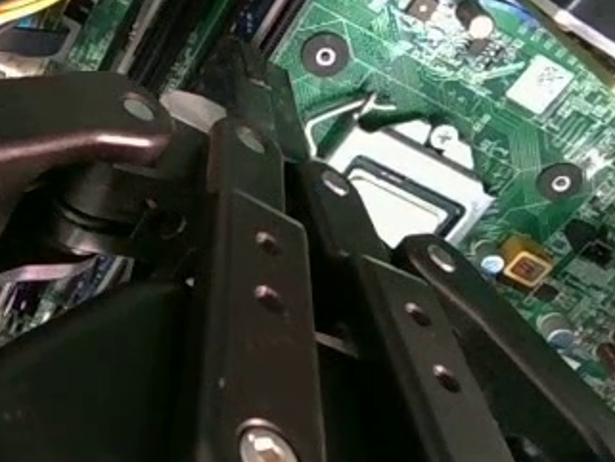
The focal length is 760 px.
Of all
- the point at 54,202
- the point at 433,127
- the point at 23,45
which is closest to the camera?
the point at 54,202

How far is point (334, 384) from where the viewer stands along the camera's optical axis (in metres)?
0.09

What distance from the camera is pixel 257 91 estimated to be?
0.509 feet

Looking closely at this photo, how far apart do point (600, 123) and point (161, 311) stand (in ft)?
0.51

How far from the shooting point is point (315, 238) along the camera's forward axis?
11.7 cm

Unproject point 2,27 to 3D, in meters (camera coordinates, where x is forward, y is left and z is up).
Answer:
(0.139, 0.059, 0.040)

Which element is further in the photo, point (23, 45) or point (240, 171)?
point (23, 45)

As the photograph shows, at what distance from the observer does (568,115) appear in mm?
205

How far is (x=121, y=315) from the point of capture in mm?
83

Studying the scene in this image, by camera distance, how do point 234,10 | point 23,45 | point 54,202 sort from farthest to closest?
point 234,10 > point 23,45 > point 54,202

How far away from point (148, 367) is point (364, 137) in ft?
0.42

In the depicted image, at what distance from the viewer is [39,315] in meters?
0.22

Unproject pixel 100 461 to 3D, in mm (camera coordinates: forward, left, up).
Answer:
(67, 18, -20)

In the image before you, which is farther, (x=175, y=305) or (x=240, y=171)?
(x=240, y=171)

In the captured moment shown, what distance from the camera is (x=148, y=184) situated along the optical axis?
0.11 meters

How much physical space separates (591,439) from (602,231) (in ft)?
0.44

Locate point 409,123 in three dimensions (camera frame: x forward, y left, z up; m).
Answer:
(0.200, -0.026, 0.028)

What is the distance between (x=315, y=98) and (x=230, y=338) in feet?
0.42

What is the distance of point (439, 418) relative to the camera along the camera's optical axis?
83mm

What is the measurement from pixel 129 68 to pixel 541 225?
0.403 feet

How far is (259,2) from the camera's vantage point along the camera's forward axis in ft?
0.56

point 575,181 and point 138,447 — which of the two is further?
point 575,181

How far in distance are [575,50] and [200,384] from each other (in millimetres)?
90
